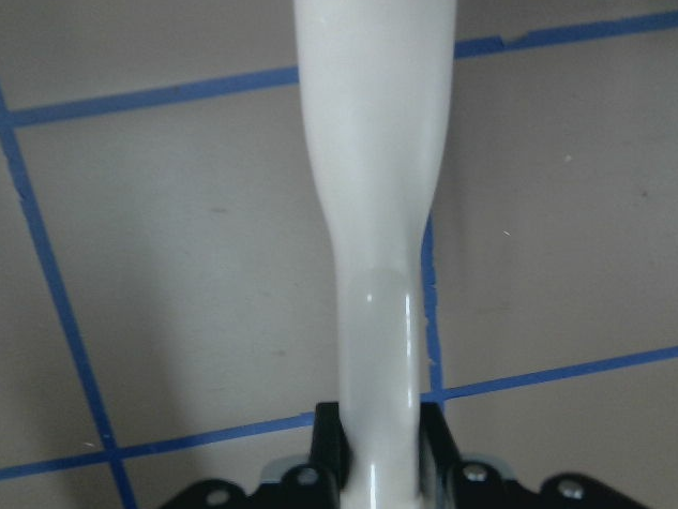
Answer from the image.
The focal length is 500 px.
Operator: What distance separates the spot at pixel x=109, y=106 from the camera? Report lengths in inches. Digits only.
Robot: 11.3
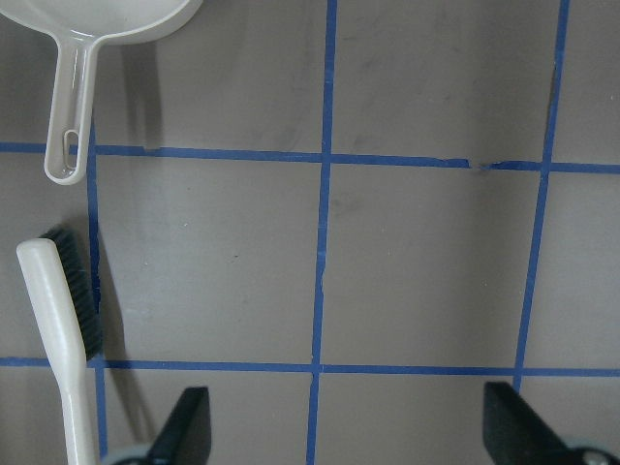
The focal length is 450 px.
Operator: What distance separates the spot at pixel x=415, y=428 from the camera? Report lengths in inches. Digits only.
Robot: 21.0
